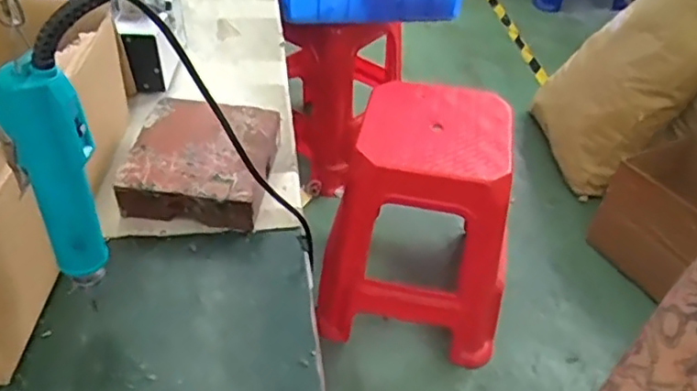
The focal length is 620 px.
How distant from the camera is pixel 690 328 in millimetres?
350

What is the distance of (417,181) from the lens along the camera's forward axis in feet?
3.570

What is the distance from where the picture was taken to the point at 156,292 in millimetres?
530

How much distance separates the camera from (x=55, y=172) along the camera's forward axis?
386 mm

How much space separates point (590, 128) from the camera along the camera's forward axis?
1704 millimetres

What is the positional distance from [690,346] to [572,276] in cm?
124.6

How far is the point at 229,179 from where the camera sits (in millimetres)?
574

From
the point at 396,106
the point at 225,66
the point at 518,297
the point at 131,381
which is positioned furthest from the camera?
the point at 518,297

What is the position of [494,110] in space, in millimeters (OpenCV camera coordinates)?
(291, -169, 1235)

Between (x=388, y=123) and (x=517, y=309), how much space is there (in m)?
0.587

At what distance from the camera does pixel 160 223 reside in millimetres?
581

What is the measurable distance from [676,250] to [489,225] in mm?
522

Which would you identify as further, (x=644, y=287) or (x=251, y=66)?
(x=644, y=287)

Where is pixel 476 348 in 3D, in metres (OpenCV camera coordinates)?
(0.277, 0.331, 1.347)

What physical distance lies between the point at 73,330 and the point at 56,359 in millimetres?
26

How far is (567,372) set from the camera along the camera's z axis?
1345mm

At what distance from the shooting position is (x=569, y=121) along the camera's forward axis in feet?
5.669

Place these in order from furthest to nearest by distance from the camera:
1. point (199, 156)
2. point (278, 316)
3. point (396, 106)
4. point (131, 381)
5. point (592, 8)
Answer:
point (592, 8) → point (396, 106) → point (199, 156) → point (278, 316) → point (131, 381)

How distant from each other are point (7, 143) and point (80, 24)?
0.222 m

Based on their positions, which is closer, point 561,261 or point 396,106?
point 396,106

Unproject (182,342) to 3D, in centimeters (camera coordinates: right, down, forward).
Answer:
(-13.1, 11.6, 49.1)

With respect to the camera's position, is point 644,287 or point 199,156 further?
point 644,287

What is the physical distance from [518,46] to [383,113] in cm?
134.1
